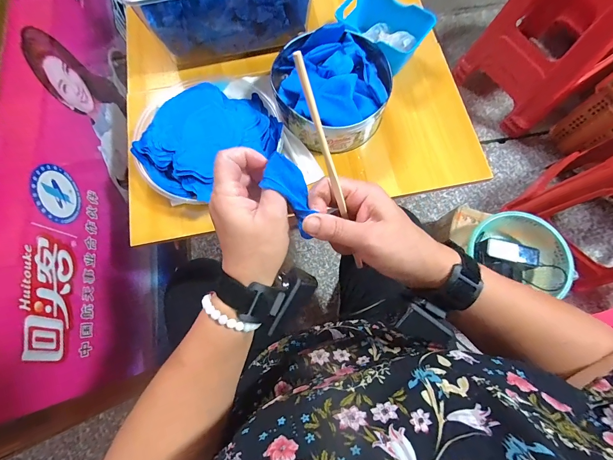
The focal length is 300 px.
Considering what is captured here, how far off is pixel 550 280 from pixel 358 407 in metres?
0.787

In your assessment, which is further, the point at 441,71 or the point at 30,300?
the point at 441,71

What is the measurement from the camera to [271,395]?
0.291 m

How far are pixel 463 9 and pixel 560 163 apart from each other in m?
0.709

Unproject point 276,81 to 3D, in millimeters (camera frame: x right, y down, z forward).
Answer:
(-49, -241, 480)

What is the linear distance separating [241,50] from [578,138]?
1.068 m

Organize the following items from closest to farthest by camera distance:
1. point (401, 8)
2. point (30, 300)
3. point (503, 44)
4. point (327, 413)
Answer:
point (327, 413) < point (30, 300) < point (401, 8) < point (503, 44)

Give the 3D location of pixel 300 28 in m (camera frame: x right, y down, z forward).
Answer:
(-0.010, -0.362, 0.530)

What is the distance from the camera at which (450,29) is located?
44.91 inches

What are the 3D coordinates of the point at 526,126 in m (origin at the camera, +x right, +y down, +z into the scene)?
(0.731, -0.343, 0.981)

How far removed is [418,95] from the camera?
21.08 inches

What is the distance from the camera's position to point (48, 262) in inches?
16.27

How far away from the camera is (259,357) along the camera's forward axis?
40.8 centimetres

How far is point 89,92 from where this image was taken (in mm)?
553

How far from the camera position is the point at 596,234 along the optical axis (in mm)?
938

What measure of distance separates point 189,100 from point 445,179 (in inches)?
17.19

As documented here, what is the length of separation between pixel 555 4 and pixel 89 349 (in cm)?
160.3

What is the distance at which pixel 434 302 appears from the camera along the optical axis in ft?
0.894

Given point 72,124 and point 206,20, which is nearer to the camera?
point 206,20

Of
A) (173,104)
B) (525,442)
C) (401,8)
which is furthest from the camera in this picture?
(401,8)

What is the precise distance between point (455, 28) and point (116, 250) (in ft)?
4.511

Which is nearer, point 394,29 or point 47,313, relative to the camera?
point 47,313

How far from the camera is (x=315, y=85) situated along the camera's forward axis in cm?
45.5
